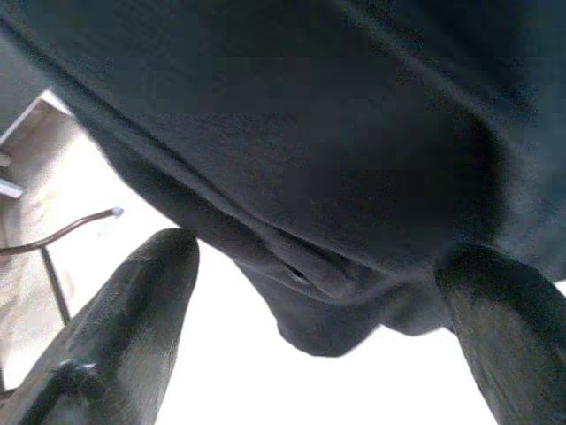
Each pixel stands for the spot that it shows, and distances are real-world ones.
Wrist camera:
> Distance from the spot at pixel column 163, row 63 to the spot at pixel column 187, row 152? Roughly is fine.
2 centimeters
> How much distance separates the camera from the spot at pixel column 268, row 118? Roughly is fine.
7 centimeters
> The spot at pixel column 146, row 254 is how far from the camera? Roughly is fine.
8 centimeters
